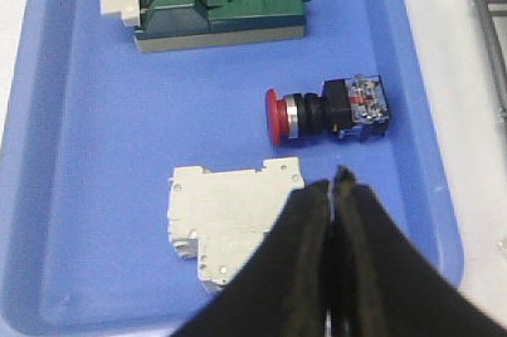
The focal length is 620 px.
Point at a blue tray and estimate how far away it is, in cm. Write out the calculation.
Position in the image: (83, 279)
Endpoints: (2, 151), (417, 64)
Span in the image = √((417 − 2)² + (151 − 64)²) = 424 px
Physical span ≈ 26.1 cm
Depth = focal length × physical span ÷ span in the image = 620 × 26.1 ÷ 424 = 38.2 cm
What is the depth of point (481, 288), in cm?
36.6
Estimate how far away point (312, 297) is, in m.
0.082
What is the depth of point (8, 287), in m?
0.329
